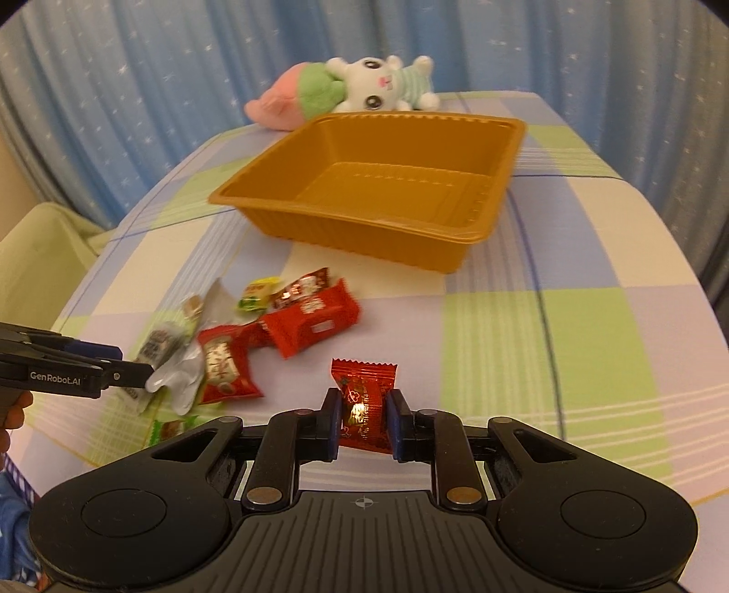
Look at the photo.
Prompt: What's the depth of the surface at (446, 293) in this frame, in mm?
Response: 252

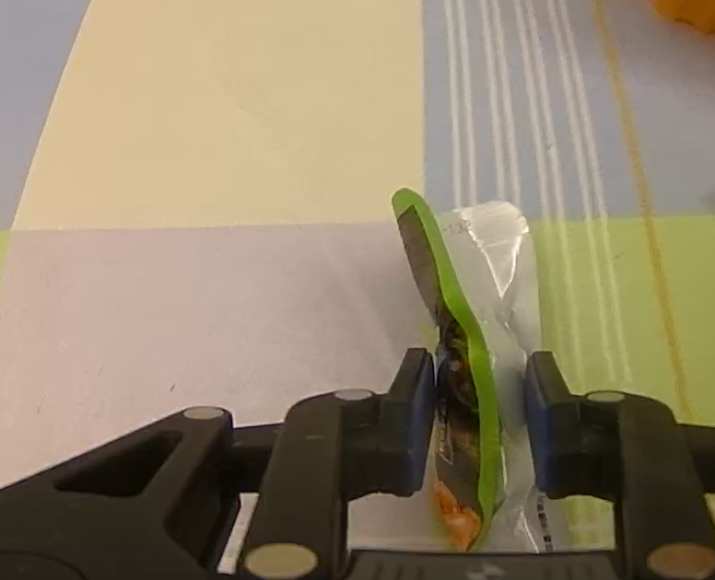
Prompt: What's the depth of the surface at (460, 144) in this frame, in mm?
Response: 234

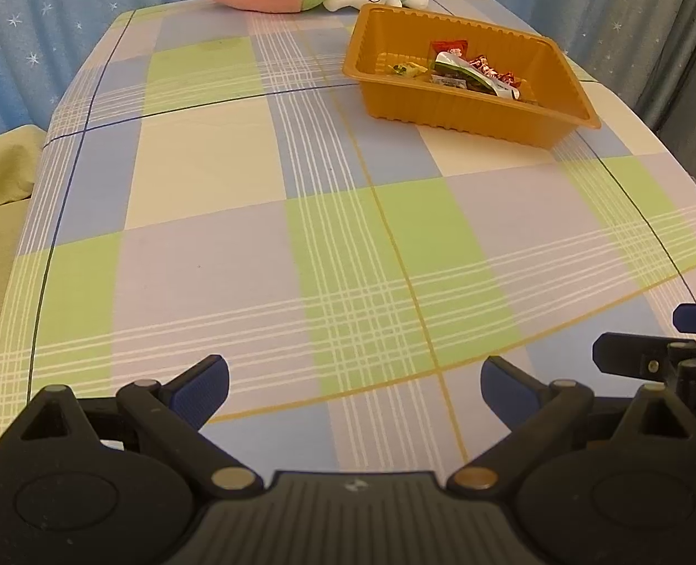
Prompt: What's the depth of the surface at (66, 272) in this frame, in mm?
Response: 294

